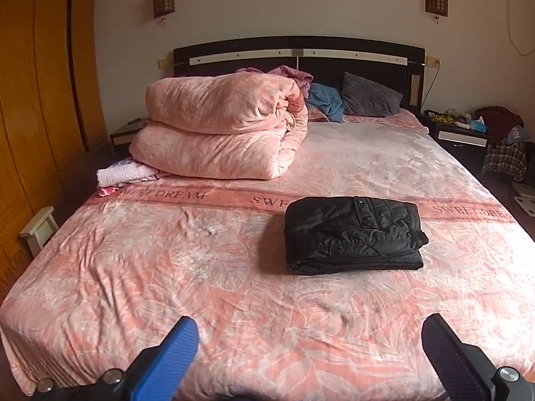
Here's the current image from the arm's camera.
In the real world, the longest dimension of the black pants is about 32.6 cm.
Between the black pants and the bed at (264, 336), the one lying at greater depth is the black pants.
